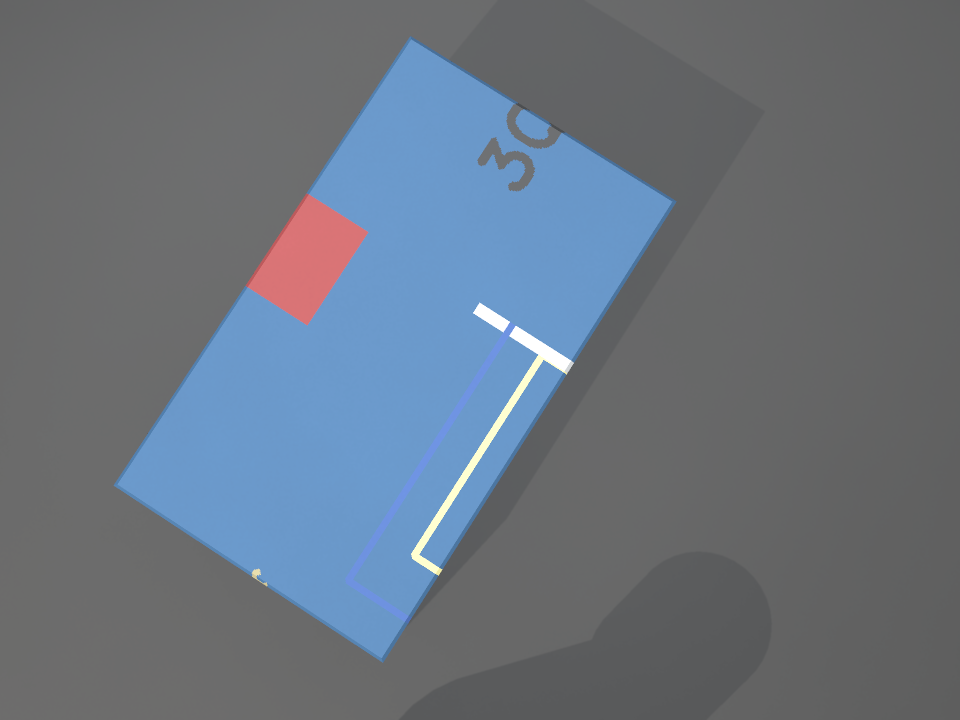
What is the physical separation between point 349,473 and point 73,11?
0.496 feet

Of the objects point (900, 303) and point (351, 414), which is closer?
point (351, 414)

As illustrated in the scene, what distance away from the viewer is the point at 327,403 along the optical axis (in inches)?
10.49

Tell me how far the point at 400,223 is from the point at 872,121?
0.431ft

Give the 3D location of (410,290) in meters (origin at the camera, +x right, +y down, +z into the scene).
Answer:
(-0.015, -0.015, 0.268)

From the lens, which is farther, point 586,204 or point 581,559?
point 581,559

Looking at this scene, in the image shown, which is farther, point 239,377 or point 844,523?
point 844,523

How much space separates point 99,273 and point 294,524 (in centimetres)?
9.6

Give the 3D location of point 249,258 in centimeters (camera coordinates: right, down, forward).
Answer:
(-6.0, -2.6, 31.3)

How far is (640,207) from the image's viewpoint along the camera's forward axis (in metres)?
0.269

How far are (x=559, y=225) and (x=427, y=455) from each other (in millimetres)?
59

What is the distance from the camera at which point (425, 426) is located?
10.46 inches

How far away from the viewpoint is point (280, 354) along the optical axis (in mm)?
267

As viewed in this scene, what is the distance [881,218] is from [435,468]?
137mm

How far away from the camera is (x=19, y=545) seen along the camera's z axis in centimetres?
30.7

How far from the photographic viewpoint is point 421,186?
27.0cm

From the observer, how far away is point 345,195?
27.0cm

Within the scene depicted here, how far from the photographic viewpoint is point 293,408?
0.874 feet

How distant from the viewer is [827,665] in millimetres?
302

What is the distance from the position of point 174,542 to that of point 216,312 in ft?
0.196

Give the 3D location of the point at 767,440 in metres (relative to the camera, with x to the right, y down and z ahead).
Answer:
(0.073, 0.021, 0.307)
